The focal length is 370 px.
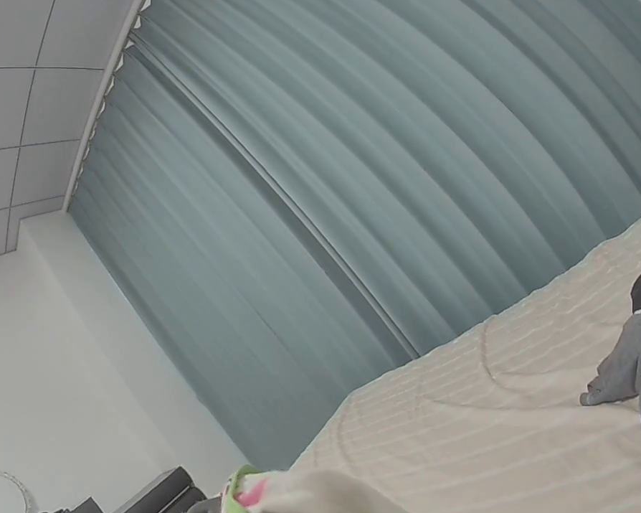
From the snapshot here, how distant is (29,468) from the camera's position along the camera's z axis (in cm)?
171.1

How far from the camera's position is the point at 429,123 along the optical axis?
1531 millimetres

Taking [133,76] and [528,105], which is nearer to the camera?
[528,105]

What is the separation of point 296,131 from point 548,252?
121.1 centimetres

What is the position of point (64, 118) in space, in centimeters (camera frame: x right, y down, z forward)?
(-171.0, -104.2, 213.0)

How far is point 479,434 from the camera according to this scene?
73.6 centimetres

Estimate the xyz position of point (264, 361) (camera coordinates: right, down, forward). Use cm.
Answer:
(-32.9, 64.9, 221.8)

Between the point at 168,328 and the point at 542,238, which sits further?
the point at 168,328

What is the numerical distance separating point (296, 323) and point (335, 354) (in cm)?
27.8

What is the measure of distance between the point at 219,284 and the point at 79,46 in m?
1.756

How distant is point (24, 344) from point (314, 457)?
8.069 ft

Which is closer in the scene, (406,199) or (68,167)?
(406,199)

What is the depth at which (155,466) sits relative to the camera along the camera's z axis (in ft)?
7.662

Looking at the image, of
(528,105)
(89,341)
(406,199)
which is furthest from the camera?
(89,341)

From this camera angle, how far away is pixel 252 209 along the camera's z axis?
199.2 centimetres

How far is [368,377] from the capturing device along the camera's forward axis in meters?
1.916

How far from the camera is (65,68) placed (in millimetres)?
1854

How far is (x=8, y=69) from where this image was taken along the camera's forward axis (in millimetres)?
1520

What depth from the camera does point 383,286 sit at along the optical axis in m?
1.786

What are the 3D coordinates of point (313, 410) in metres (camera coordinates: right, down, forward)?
(-0.014, 0.922, 2.150)

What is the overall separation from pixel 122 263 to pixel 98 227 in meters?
0.394

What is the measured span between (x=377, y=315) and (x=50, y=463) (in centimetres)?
237.1

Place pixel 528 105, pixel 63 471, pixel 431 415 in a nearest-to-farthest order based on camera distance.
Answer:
pixel 431 415
pixel 528 105
pixel 63 471
